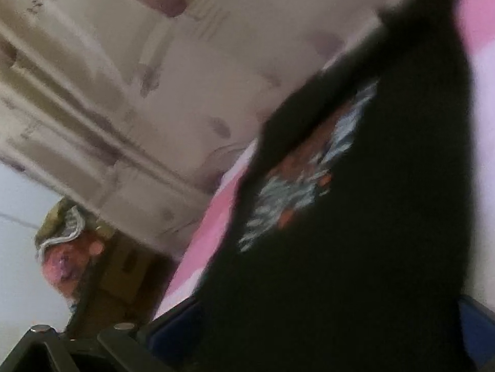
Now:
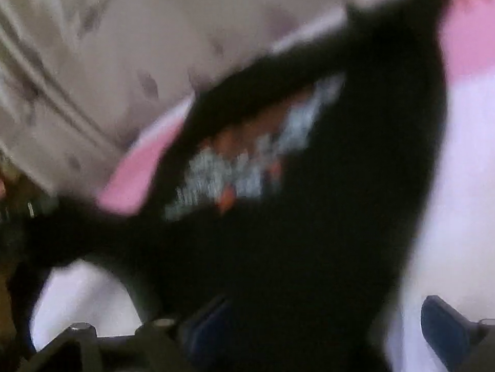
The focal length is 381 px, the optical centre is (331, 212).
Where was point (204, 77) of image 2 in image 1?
[267, 110]
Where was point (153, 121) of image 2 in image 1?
[233, 162]
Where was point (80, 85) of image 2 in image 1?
[155, 141]
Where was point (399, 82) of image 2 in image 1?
[423, 66]
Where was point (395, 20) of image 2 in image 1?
[414, 10]
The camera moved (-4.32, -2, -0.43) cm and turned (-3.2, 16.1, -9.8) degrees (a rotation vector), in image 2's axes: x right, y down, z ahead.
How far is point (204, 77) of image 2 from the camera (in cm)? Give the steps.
In image 1: (267, 110)
Lens distortion: too large to triangulate
Depth by eye ~ 76.1 cm
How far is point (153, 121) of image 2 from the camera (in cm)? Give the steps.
In image 1: (233, 162)
Lens distortion: too large to triangulate
Depth by eye ~ 89.1 cm
